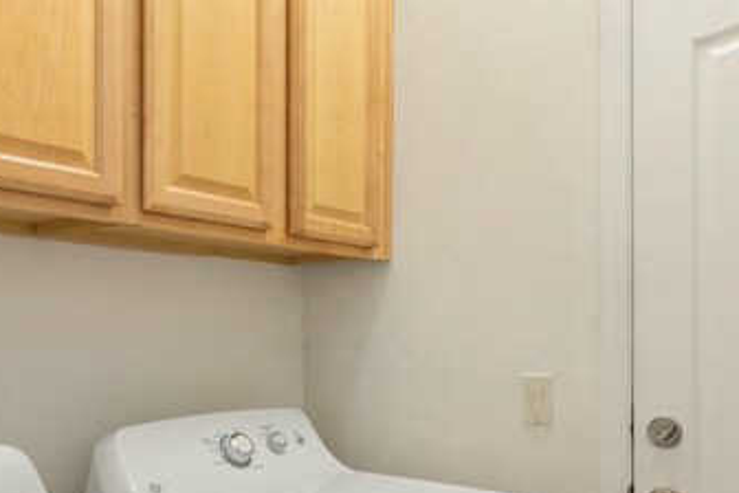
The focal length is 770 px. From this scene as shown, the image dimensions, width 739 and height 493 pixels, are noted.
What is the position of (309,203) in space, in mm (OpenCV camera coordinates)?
(-136, -91, 1708)

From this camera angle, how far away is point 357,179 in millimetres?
1870

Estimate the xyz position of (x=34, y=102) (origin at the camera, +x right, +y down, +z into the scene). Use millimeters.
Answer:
(-526, -223, 1205)

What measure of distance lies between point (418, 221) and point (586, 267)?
448 millimetres

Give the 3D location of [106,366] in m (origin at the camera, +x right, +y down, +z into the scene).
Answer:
(-0.58, 0.27, 1.65)

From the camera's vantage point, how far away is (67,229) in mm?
1473

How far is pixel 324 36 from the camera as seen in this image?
5.91 feet

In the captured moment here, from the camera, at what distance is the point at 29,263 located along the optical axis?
153 centimetres

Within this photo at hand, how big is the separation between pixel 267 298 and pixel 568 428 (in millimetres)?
852

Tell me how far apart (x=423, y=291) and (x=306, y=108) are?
0.55m

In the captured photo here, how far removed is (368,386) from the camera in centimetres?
202

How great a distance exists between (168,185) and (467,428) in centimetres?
93

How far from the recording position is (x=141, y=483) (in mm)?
1394

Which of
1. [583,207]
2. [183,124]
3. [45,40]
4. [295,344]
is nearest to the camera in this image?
[45,40]

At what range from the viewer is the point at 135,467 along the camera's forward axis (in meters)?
1.42

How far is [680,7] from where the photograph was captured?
1.64 m

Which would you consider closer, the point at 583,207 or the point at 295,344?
the point at 583,207

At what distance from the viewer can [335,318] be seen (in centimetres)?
210

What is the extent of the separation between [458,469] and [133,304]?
0.87 metres

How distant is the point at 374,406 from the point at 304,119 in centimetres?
77

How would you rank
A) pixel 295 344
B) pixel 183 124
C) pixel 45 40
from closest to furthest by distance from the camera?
pixel 45 40 → pixel 183 124 → pixel 295 344

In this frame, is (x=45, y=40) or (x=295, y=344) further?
(x=295, y=344)
